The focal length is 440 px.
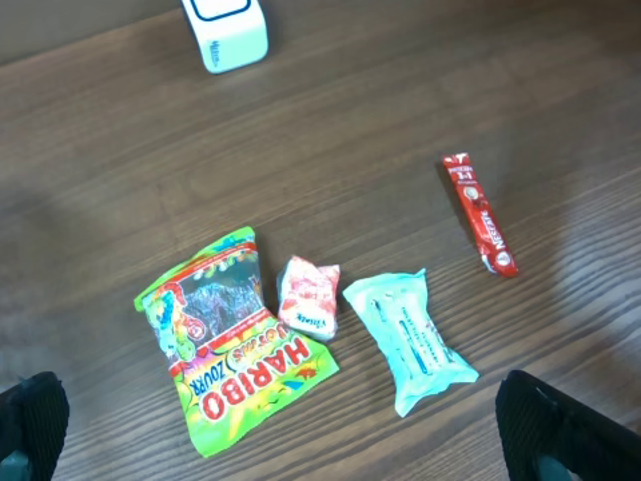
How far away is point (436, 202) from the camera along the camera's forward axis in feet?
1.628

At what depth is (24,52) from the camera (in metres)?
0.564

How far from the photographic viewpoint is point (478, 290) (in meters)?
0.454

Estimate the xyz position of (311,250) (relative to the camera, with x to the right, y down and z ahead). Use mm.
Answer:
(-10, 11, 464)

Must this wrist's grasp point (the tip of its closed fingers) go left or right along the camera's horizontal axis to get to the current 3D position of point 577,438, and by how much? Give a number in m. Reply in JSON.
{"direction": "right", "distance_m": 0.051}

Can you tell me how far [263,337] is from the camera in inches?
15.17

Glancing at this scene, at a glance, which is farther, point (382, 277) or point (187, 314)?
point (382, 277)

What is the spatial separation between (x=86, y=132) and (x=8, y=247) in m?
0.167

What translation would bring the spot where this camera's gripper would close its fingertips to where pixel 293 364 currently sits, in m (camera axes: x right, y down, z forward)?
(-0.016, 0.077, 0.292)

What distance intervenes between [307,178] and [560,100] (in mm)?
340

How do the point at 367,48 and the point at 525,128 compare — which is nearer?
the point at 525,128

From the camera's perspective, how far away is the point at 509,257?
453 mm

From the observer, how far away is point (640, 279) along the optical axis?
468 millimetres

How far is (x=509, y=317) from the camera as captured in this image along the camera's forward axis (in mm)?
443

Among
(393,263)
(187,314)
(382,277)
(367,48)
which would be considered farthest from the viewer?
(367,48)

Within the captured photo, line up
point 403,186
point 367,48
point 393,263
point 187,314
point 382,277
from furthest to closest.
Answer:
point 367,48 → point 403,186 → point 393,263 → point 382,277 → point 187,314

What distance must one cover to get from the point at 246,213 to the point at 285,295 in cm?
12.1

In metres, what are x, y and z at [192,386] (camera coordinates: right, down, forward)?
(-0.112, 0.128, 0.369)

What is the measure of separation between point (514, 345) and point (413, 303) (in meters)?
0.112

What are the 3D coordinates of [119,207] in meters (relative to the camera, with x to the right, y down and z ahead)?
(-0.228, -0.037, 0.474)

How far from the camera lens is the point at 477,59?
0.596m

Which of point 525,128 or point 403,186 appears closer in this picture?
point 403,186

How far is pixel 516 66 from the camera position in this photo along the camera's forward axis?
593 millimetres

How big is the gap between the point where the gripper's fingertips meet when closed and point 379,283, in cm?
32.3

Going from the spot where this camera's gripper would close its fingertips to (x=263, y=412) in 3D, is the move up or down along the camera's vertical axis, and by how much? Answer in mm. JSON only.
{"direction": "down", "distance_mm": 118}

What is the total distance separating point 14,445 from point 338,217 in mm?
420

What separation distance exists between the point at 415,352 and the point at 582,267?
21.3 centimetres
